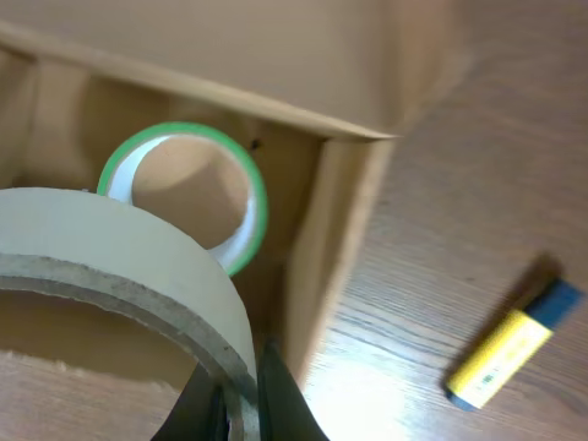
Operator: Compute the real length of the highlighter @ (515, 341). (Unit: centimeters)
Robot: 11.5
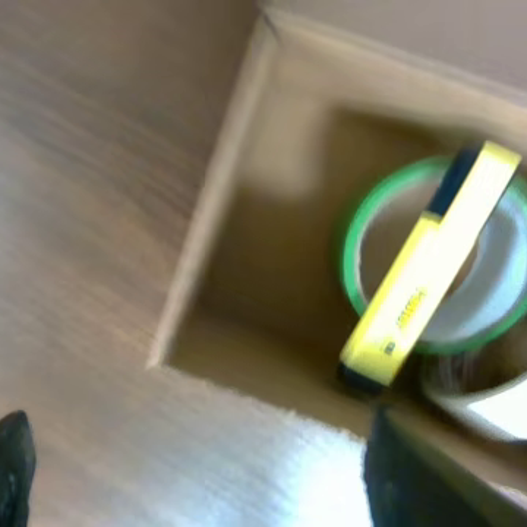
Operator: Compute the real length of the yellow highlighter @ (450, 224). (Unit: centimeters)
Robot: 11.8
